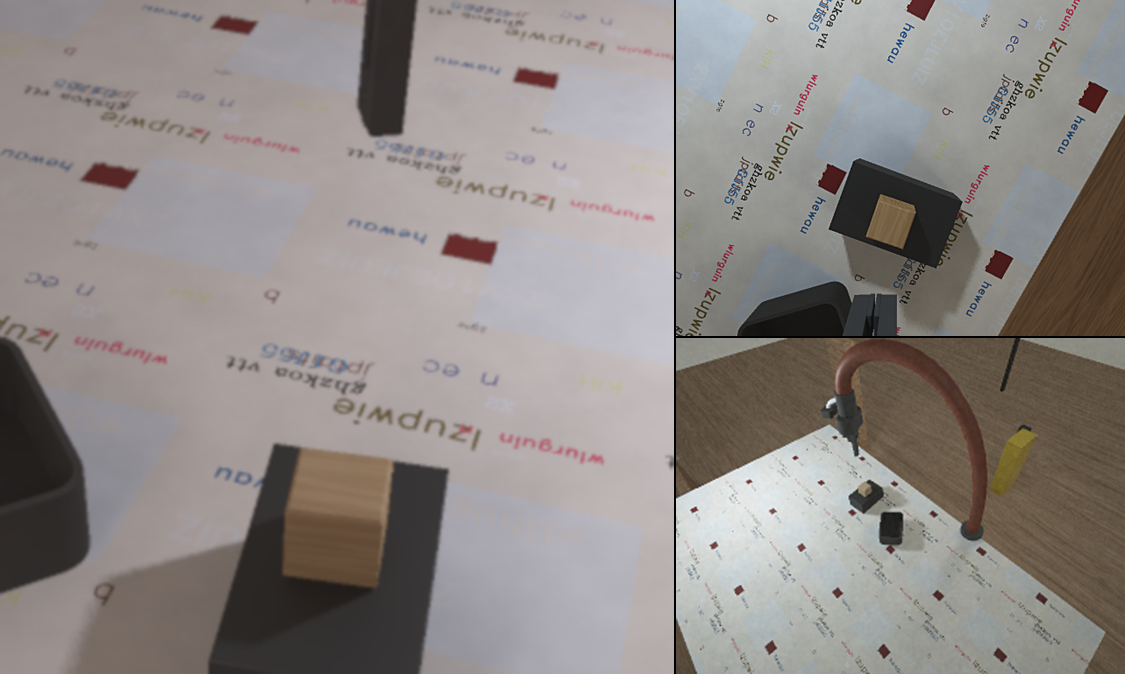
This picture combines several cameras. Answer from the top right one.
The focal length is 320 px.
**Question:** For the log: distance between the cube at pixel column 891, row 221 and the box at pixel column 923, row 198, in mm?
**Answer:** 54

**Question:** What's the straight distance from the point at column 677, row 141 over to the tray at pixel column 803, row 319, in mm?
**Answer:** 280

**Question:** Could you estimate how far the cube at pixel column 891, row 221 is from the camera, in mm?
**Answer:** 311

